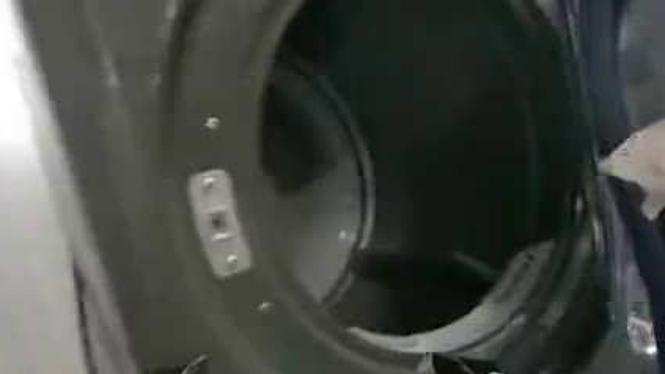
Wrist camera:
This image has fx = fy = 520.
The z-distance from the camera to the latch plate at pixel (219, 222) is 41.4 centimeters.
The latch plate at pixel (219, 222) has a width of 3.4 centimeters.
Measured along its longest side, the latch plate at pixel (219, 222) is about 8.5 centimeters.
